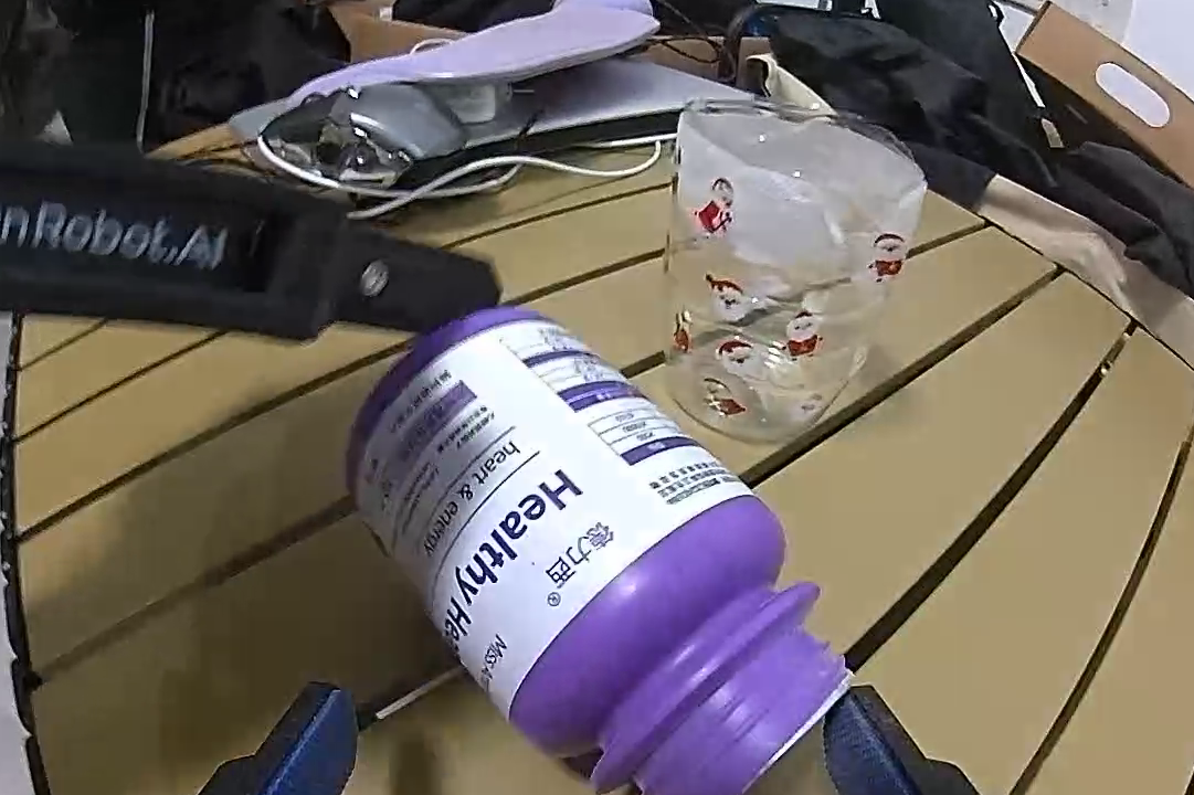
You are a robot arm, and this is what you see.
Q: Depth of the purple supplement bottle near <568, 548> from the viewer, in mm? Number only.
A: 107
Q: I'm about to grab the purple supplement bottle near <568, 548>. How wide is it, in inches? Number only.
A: 2.3
